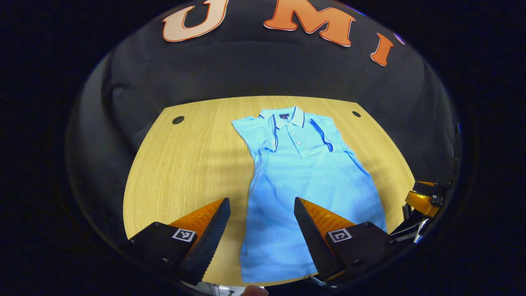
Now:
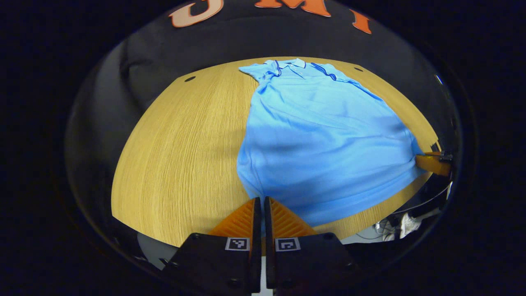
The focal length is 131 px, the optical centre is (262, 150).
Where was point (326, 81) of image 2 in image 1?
[321, 156]
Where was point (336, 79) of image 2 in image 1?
[332, 151]
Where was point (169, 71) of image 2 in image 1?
[157, 101]
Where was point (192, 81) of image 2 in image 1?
[181, 127]
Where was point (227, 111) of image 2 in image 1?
hidden
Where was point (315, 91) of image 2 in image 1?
[309, 180]
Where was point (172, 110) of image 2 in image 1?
[166, 178]
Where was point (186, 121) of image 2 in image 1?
[186, 204]
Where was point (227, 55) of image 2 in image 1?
[220, 91]
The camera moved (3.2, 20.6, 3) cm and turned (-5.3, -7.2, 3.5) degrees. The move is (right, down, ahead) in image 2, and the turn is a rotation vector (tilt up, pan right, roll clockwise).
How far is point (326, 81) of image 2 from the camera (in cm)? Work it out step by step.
In image 1: (321, 156)
Lens distortion: too large to triangulate
Depth by eye ≈ 30.1 cm
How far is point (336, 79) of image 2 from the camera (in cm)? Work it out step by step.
In image 1: (332, 151)
Lens distortion: too large to triangulate
Depth by eye ≈ 30.4 cm
